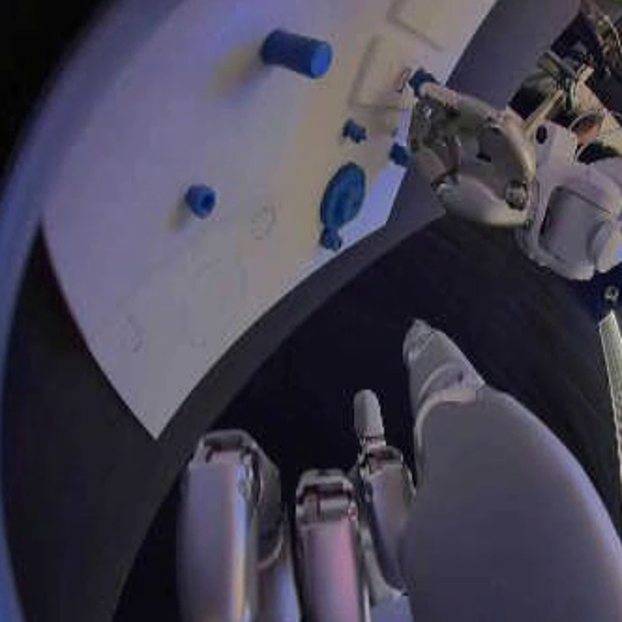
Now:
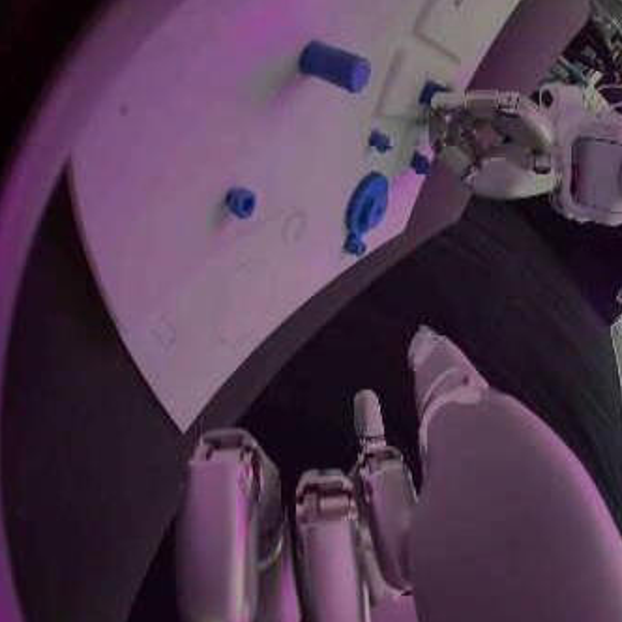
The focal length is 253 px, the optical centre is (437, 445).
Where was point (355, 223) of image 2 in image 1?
[330, 217]
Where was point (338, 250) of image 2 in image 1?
[313, 245]
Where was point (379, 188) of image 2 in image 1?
[355, 180]
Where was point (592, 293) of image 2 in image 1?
[580, 289]
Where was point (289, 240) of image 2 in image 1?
[259, 237]
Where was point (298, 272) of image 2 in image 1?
[271, 269]
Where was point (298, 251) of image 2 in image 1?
[269, 248]
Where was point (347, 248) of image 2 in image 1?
[323, 243]
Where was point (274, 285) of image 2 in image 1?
[245, 284]
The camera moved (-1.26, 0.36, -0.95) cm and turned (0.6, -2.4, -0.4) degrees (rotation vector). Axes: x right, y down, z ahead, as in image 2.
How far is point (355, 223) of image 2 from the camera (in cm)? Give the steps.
Match in image 1: (330, 217)
Lens distortion: too large to triangulate
Depth ≈ 22.1 cm
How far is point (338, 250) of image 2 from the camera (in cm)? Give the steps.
Match in image 1: (313, 245)
Lens distortion: too large to triangulate
Depth ≈ 24.5 cm
